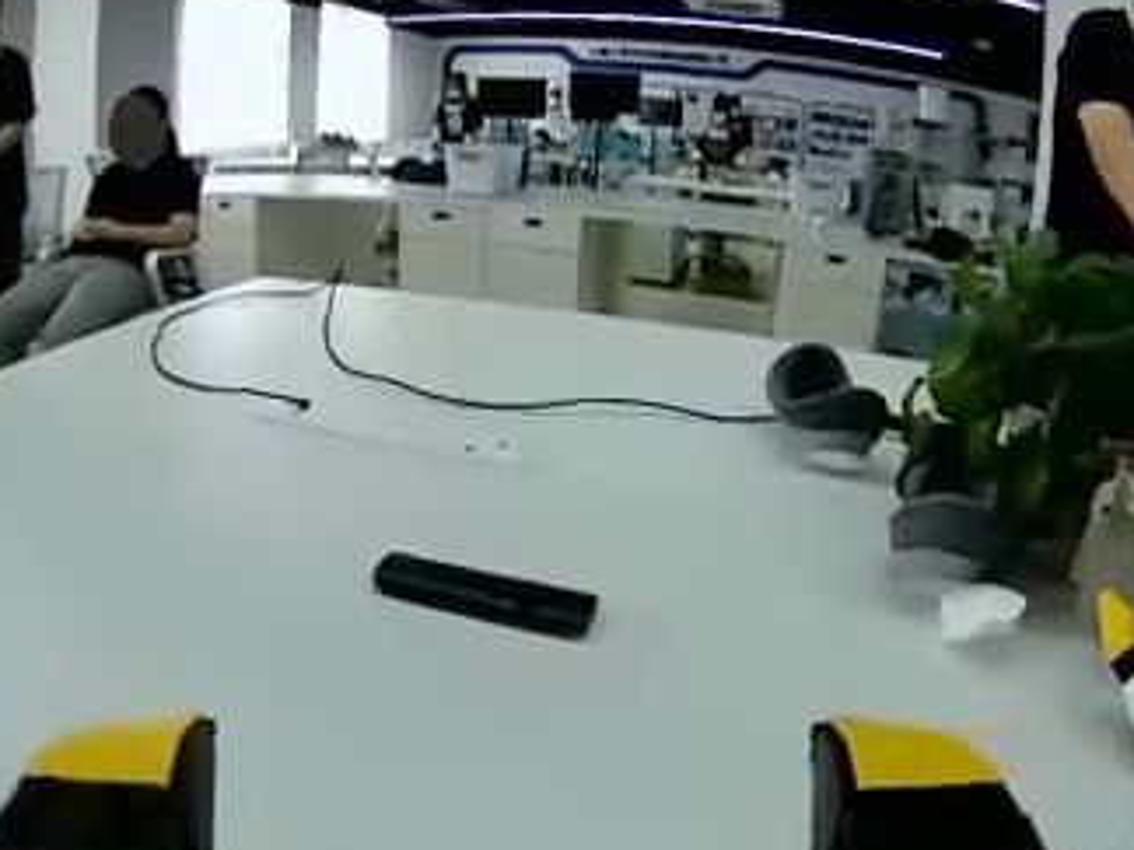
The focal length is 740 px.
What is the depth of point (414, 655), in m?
0.43
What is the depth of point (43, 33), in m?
3.40
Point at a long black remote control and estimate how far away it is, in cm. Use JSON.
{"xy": [502, 599], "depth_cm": 47.0}
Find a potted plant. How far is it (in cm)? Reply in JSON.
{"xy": [1086, 365], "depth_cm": 43.6}
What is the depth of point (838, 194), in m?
2.97
